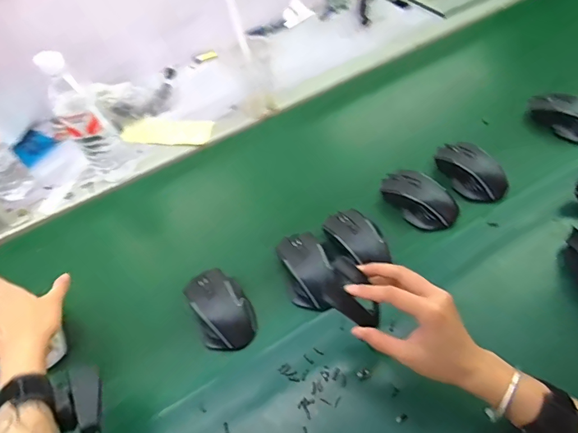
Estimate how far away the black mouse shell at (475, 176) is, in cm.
65.1
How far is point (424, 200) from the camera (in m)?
0.611
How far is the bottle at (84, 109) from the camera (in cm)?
67.9
